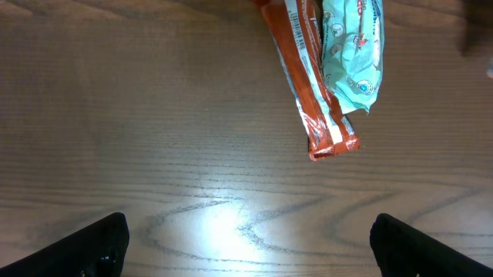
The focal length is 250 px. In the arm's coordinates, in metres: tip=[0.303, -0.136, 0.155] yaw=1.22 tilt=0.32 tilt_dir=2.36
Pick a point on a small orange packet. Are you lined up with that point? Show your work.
Small orange packet: at (290, 15)
Where the gripper would land: (225, 144)
Error right in the image ≈ 0.053 m
Error up in the image ≈ 0.119 m
Image right, in the arm's axes = (cos(yaw), sin(yaw)) = (cos(1.22), sin(1.22)) = (0.344, 0.939)
Image up, in the arm's axes = (-sin(yaw), cos(yaw)) = (-0.939, 0.344)
Move = error right * image right + error up * image up = 0.053 * (0.344, 0.939) + 0.119 * (-0.939, 0.344) = (-0.094, 0.091) m
Target = tip + move = (0.303, -0.136) + (-0.094, 0.091) = (0.209, -0.045) m
Length of the move = sqrt((-0.094)^2 + 0.091^2) = 0.131 m
Lined up (within 0.02 m)? 0.131 >= 0.02, so no
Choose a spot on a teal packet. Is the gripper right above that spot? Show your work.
Teal packet: at (353, 16)
Where the gripper would land: (225, 144)
Error right in the image ≈ 0.103 m
Error up in the image ≈ 0.115 m
Image right, in the arm's axes = (cos(yaw), sin(yaw)) = (cos(1.22), sin(1.22)) = (0.344, 0.939)
Image up, in the arm's axes = (-sin(yaw), cos(yaw)) = (-0.939, 0.344)
Move = error right * image right + error up * image up = 0.103 * (0.344, 0.939) + 0.115 * (-0.939, 0.344) = (-0.073, 0.136) m
Target = tip + move = (0.303, -0.136) + (-0.073, 0.136) = (0.230, 0.000) m
Length of the move = sqrt((-0.073)^2 + 0.136^2) = 0.154 m
Lined up (within 0.02 m)? 0.154 >= 0.02, so no
